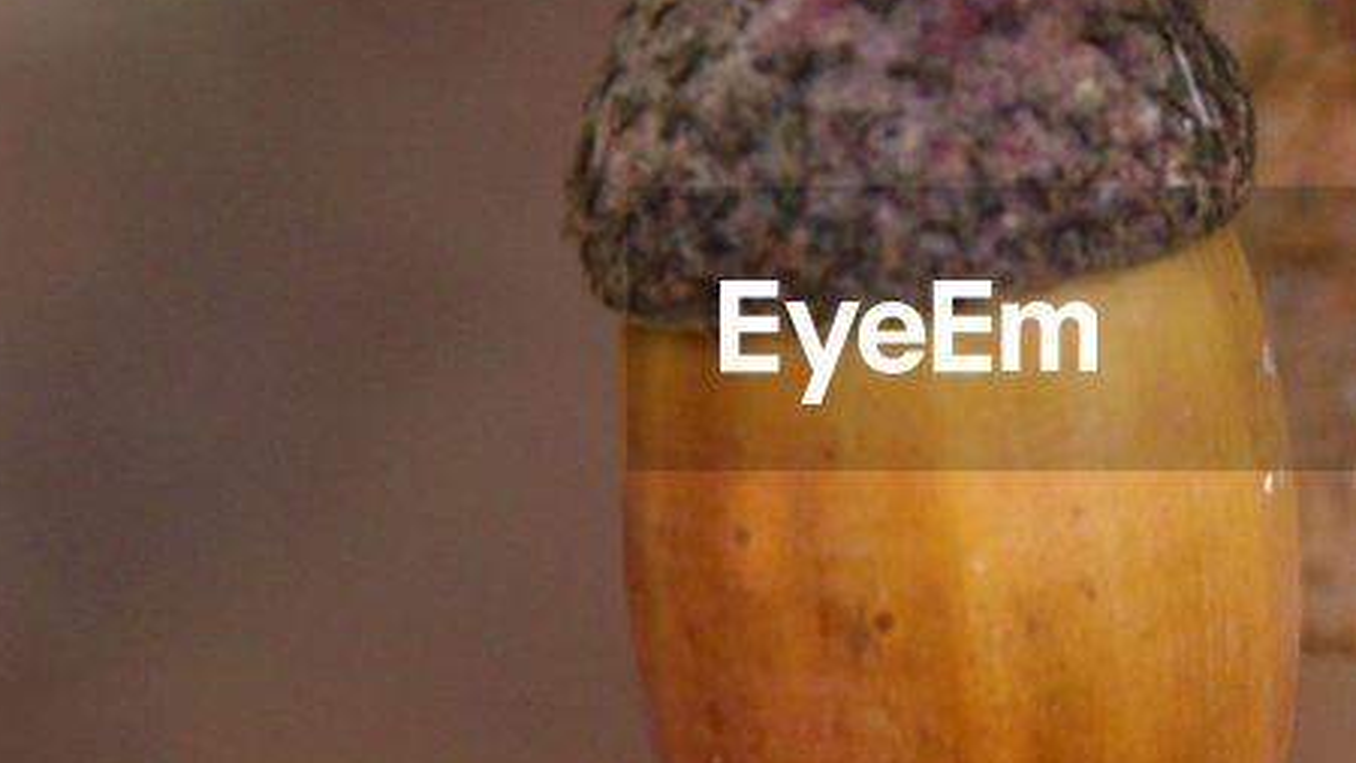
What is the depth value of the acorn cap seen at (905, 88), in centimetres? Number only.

12.9

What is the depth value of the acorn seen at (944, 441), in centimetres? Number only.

12.9

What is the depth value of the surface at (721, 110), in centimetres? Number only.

13.0

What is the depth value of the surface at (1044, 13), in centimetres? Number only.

13.0

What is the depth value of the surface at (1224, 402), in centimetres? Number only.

13.2

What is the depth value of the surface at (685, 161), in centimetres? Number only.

13.0

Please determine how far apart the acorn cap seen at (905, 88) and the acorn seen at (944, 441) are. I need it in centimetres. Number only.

0.9

